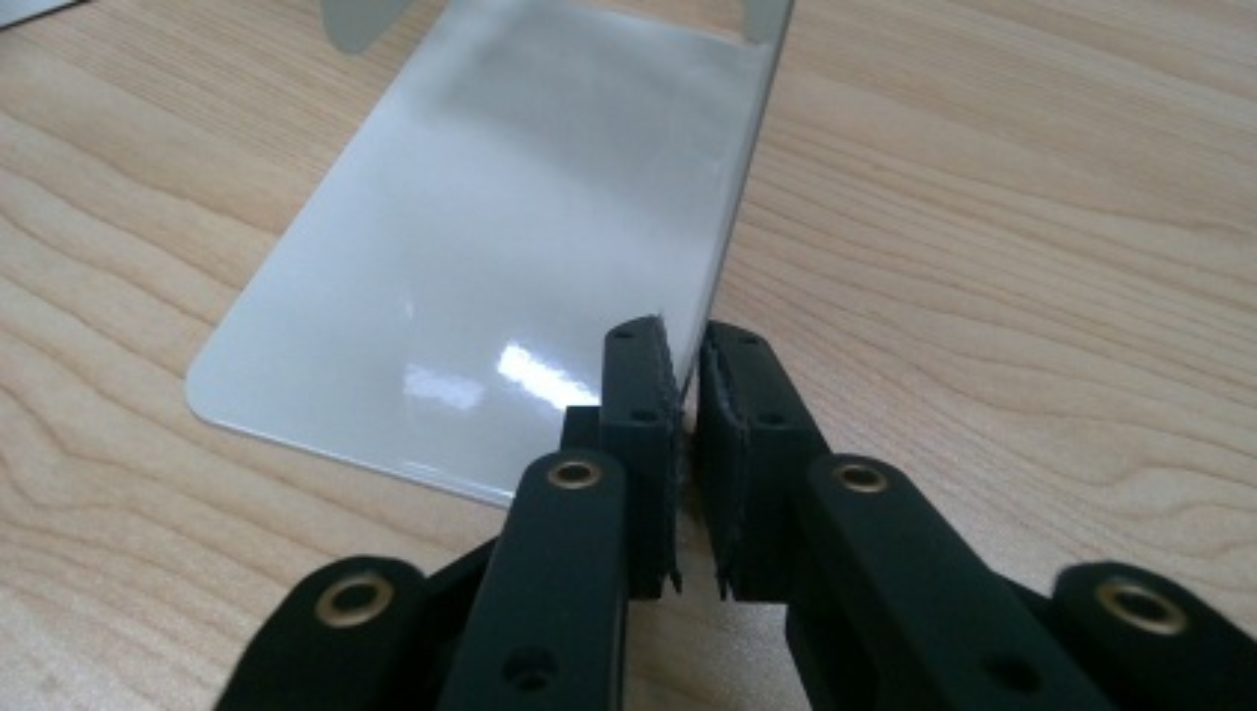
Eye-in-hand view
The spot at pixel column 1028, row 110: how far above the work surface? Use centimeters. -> It's 0.0 cm up.
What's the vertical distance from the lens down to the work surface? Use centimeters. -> The camera is at 10.4 cm.
